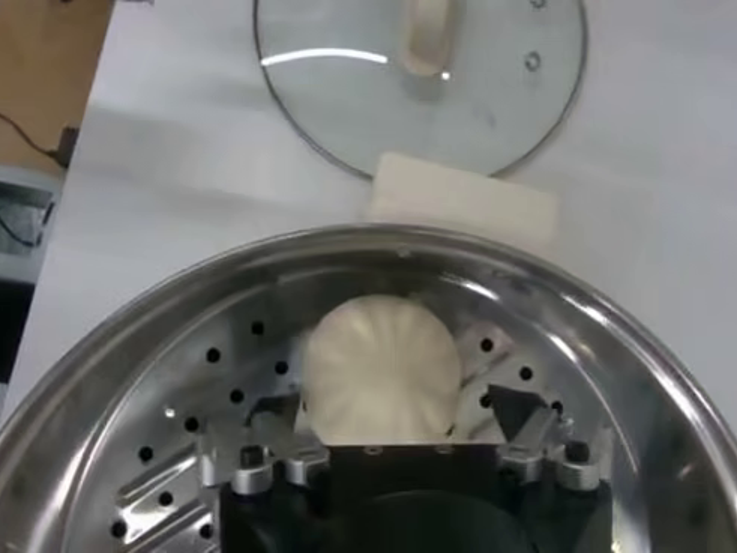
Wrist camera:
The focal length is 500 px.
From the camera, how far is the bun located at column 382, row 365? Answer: 8.0 in
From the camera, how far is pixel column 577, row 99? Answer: 16.6 in
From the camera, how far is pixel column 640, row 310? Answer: 15.9 in
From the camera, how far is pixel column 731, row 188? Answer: 16.5 in
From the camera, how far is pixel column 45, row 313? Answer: 15.3 in
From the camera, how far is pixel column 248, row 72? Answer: 16.4 in
